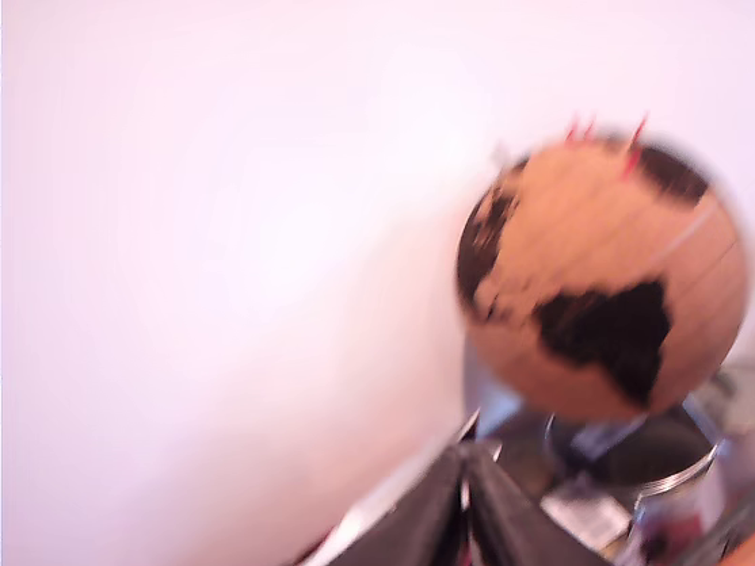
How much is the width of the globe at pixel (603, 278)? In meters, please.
0.225
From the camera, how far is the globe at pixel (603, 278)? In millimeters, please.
426
